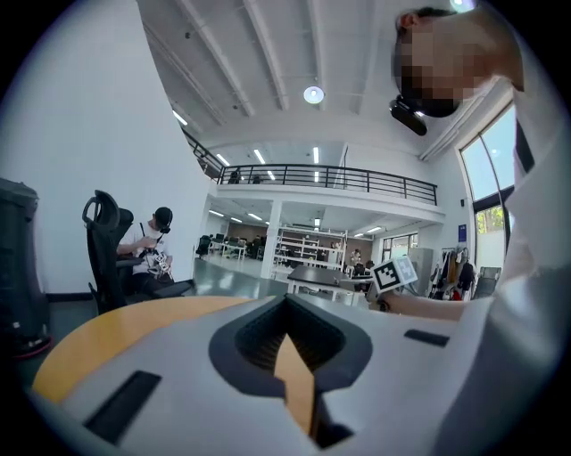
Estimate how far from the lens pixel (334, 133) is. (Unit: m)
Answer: about 4.535 m
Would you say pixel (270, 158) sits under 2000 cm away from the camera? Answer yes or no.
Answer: yes
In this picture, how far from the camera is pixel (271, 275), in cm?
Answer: about 454.1 cm
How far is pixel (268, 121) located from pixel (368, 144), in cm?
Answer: about 429.0 cm
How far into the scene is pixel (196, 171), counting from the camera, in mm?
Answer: about 2267 mm
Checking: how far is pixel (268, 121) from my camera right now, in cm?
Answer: about 498.6 cm
